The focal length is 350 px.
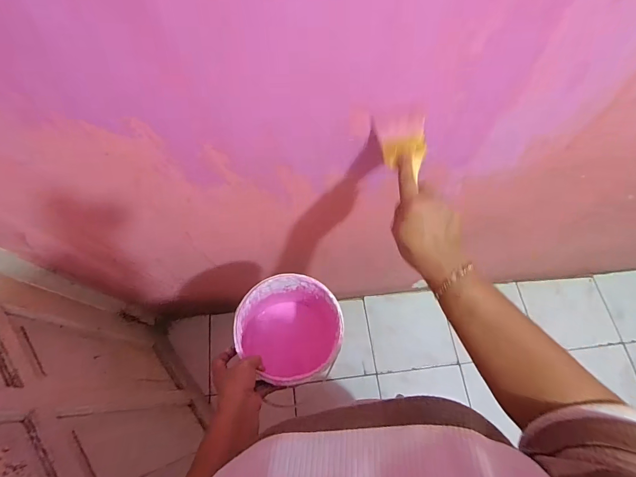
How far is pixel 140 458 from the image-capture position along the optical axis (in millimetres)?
619

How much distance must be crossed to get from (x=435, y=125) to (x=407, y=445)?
14.86 inches

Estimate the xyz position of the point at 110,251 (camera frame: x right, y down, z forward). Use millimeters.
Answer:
(-458, 30, 772)

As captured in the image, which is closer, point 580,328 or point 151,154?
point 151,154

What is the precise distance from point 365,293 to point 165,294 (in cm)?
60.0

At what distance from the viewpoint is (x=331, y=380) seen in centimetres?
120.6

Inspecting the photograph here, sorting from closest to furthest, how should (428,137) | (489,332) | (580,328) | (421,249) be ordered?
(489,332) → (421,249) → (428,137) → (580,328)

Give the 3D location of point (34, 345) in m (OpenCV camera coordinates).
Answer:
(-0.491, 0.185, 0.607)

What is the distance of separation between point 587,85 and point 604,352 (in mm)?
1135

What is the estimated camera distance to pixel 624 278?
1.283 m

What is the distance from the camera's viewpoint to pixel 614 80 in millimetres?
441

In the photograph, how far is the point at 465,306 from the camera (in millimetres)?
389

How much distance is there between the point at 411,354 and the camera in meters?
1.208

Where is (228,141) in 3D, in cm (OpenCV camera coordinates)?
(-12.8, -13.9, 50.4)

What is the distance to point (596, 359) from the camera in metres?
1.193

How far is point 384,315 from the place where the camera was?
1252 mm

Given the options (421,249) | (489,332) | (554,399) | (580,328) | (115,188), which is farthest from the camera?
(580,328)

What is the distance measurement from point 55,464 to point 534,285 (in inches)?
54.90

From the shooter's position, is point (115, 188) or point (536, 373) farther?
point (115, 188)

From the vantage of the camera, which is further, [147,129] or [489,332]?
[147,129]

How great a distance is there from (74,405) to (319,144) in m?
0.593

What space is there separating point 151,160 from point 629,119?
2.257ft

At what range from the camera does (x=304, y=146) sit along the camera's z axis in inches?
20.41
